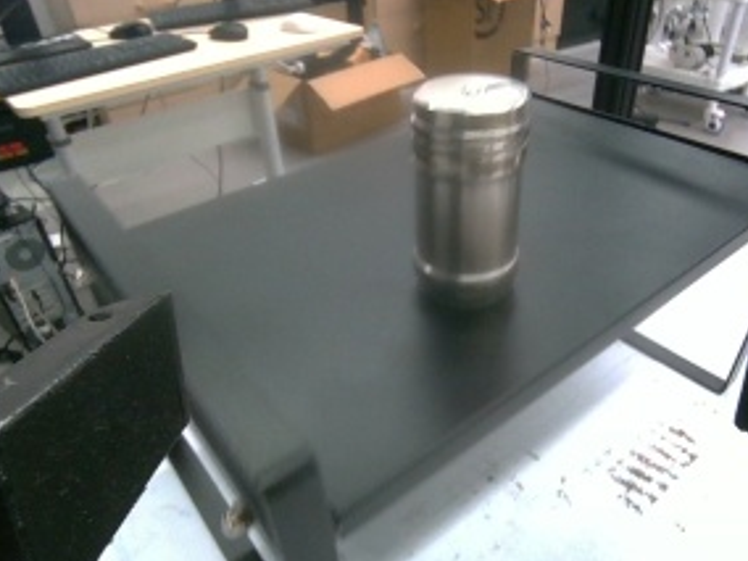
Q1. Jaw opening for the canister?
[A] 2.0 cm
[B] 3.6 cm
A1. B

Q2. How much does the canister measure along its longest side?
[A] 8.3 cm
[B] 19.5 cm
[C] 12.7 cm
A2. A

